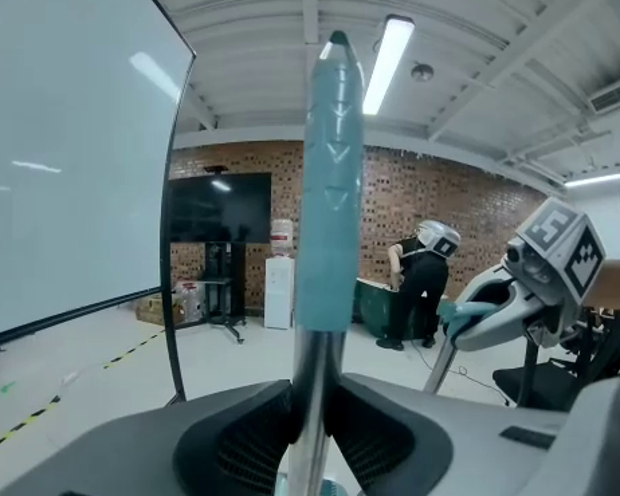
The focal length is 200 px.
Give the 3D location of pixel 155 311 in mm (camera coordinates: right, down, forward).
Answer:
(-1795, 685, 1905)

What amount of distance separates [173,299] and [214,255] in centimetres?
73.9

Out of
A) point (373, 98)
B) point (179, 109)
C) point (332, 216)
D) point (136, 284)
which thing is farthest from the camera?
point (373, 98)

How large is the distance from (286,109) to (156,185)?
8.535 feet

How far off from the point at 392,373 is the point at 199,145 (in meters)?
3.552

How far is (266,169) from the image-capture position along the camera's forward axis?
2591 millimetres

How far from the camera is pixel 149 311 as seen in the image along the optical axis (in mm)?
1907

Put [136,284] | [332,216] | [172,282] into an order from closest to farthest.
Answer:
[332,216] < [136,284] < [172,282]

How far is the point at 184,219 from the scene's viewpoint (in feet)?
6.142

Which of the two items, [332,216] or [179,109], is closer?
[332,216]

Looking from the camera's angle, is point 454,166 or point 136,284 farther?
point 454,166

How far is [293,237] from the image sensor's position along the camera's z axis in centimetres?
236.6

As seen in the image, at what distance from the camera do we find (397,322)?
1.918m

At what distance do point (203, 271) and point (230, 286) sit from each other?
35.9 cm

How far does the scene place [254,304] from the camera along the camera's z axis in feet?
8.541

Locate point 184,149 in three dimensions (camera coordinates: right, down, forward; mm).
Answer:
(-1783, -1486, 2572)

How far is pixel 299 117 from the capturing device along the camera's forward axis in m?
2.578

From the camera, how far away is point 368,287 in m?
2.065

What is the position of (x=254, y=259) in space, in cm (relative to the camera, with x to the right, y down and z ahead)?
(-73.2, 14.1, 260.7)

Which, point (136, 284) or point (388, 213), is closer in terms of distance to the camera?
point (136, 284)

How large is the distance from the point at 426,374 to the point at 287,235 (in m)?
1.941

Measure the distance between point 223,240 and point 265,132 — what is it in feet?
5.450

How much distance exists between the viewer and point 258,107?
245.1cm
